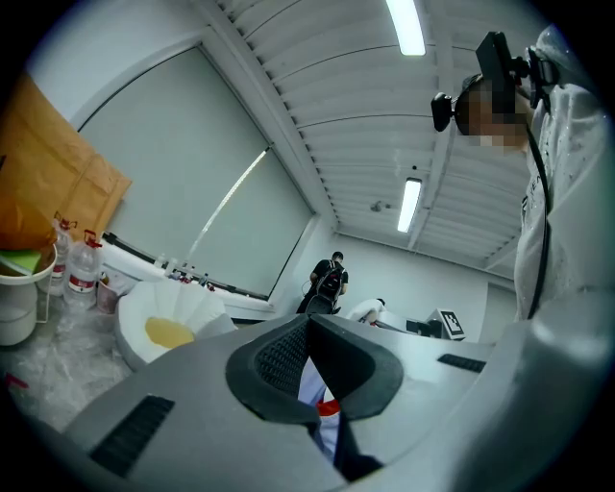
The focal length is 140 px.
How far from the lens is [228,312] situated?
1886 millimetres

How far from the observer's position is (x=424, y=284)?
9.369ft

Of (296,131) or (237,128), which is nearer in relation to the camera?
(237,128)

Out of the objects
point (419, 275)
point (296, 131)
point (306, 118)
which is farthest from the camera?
point (419, 275)

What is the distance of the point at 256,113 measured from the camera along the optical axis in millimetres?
1612

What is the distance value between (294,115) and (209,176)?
4.972 feet

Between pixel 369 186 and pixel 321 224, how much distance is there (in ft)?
4.830

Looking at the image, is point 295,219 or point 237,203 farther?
point 295,219

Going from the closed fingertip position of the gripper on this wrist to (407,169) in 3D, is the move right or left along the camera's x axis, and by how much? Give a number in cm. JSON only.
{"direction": "right", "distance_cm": 146.4}

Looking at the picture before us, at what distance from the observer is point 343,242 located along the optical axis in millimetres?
4152

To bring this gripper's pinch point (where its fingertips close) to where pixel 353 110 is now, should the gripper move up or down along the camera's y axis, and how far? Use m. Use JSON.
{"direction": "up", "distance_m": 1.701}

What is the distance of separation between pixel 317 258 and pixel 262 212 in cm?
200.9

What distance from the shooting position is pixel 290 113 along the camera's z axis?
1.751 metres

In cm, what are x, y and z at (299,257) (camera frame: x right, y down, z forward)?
(-19.8, 28.8, 315.6)

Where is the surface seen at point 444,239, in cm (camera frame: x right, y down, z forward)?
(305.2, -9.3, 256.9)

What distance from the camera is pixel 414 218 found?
246.1 centimetres

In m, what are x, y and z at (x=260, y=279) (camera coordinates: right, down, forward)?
(-0.898, 0.669, 2.639)

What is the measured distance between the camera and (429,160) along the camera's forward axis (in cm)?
146.5

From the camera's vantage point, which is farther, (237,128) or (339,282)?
(339,282)

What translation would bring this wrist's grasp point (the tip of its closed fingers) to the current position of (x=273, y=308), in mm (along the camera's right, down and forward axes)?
(-719, 1273, 2662)

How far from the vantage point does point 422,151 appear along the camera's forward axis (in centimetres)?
141.1

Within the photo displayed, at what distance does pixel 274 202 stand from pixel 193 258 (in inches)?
60.61

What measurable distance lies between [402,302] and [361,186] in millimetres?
2713

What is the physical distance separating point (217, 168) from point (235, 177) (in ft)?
0.917

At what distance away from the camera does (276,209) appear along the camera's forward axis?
8.306ft

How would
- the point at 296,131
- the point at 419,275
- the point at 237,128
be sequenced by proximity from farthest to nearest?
the point at 419,275, the point at 296,131, the point at 237,128

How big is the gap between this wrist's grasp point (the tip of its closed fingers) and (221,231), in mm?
2077
